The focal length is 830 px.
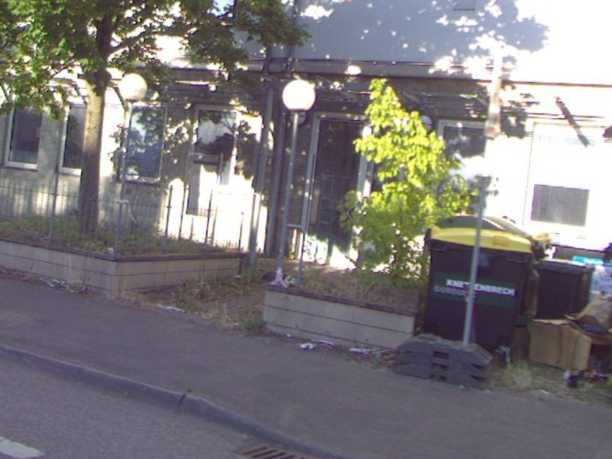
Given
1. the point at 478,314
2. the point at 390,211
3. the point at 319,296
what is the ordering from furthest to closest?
1. the point at 390,211
2. the point at 319,296
3. the point at 478,314

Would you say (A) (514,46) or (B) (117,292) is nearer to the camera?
(B) (117,292)

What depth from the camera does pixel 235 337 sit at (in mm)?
8972

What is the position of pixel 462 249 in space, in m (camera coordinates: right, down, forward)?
(1.56, 0.20, 8.90)

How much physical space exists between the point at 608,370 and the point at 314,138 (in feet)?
25.2

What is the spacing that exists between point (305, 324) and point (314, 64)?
7502mm

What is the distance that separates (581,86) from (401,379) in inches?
304

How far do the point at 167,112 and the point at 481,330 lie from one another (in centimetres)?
963

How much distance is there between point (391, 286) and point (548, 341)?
2.15 meters

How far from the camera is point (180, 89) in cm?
1659

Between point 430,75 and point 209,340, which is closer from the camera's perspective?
point 209,340

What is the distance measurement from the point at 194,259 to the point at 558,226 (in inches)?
236

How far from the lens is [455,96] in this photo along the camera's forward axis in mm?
13844

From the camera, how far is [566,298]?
33.7ft

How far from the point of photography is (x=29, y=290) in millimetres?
10153

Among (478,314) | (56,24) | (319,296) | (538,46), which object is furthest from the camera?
(538,46)

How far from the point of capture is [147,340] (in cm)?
831

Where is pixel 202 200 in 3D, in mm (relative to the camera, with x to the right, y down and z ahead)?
(-1748, -467, 13839)

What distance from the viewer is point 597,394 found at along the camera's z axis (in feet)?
28.0

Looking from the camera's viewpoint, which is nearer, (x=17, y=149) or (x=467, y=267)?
(x=467, y=267)

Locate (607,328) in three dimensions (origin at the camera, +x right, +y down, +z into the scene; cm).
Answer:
(313, 99, 945)

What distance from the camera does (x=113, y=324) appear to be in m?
8.89

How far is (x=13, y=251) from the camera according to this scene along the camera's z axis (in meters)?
11.0
